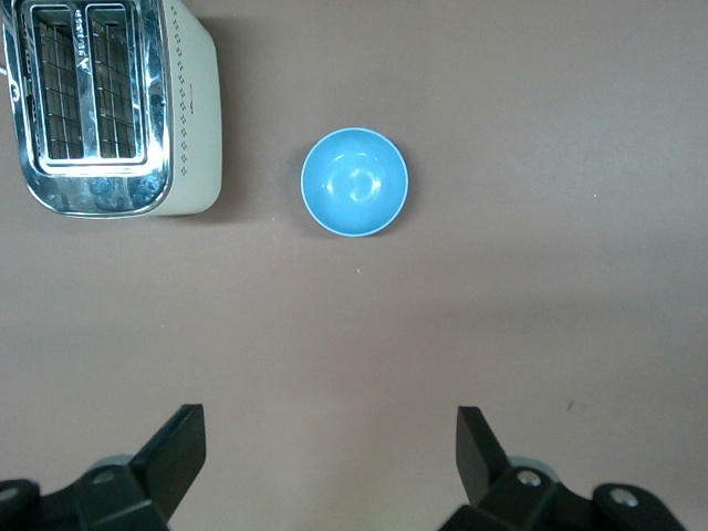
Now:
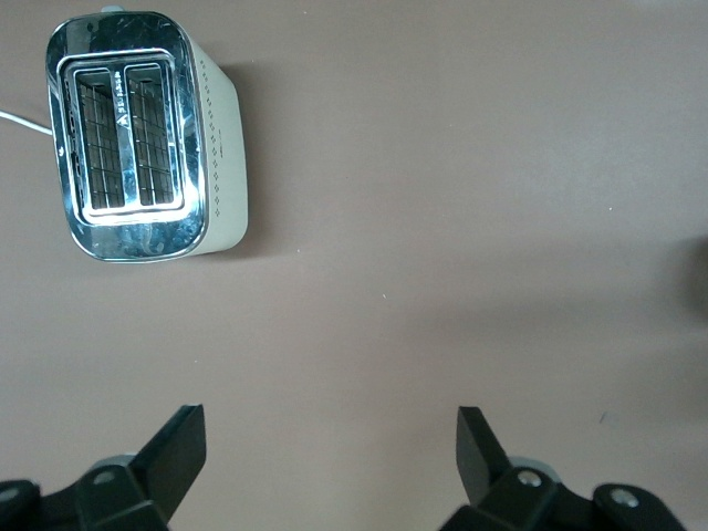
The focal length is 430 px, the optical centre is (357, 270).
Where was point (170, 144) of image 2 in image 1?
[134, 94]
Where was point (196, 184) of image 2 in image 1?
[160, 138]
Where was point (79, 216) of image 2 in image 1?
[34, 164]
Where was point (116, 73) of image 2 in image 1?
[77, 12]
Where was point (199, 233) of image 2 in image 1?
[162, 191]
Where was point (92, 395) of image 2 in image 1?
[55, 354]
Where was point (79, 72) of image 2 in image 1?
[36, 7]
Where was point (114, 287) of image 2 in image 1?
[81, 245]
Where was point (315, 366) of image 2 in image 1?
[284, 338]
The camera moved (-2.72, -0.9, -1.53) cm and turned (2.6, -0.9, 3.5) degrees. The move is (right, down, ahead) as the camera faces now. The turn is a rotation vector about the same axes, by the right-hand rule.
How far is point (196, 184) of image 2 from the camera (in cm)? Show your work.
Same point in image 1: (160, 138)
Lens distortion: small
Corrected for the turn = (160, 138) rotated by (-2.6, 0.9, -3.5) degrees = (163, 172)
Disparity in x = 163 - 196 = -33 px
Pixels from centre = 163 - 357 = -194 px
Depth = (focal length × move right - pixels from centre × move ahead) / disparity = (430 × (-2.72) - (-194) × (-1.53)) / (-33) = (-1169.6 - 296.82) / (-33) = -1466.42 / (-33) = 44.4 cm
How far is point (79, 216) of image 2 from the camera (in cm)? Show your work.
Same point in image 1: (34, 164)
Lens distortion: small
Corrected for the turn = (34, 164) rotated by (-2.6, 0.9, -3.5) degrees = (42, 205)
Disparity in x = 42 - 79 = -37 px
Pixels from centre = 42 - 357 = -315 px
Depth = (focal length × move right - pixels from centre × move ahead) / disparity = (430 × (-2.72) - (-315) × (-1.53)) / (-37) = (-1169.6 - 481.95) / (-37) = -1651.55 / (-37) = 44.6 cm
